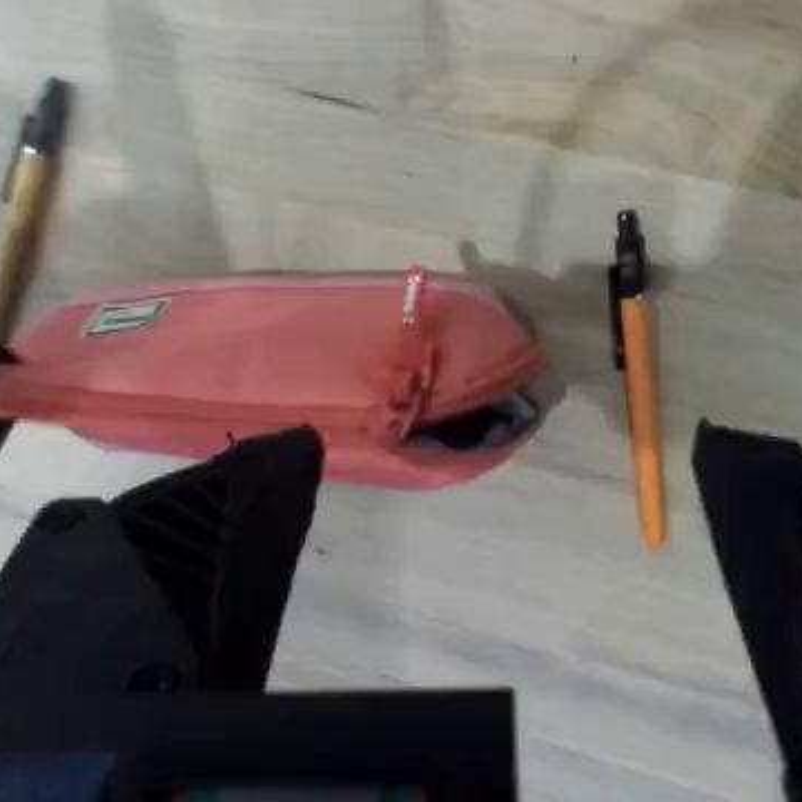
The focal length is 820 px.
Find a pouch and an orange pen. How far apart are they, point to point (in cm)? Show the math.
Pouch: pixel (246, 366), depth ≈ 29.5 cm
Orange pen: pixel (638, 382), depth ≈ 33.1 cm
Offset in the image plane ≈ 14.8 cm
Depth offset = 33.1 - 29.5 = 3.6 cm
Straight-line distance = √(offset in the image plane² + depth offset²) = √(14.8² + 3.6²) = 15.2 cm
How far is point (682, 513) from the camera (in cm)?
35.5
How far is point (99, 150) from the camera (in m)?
0.360
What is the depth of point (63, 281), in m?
0.385
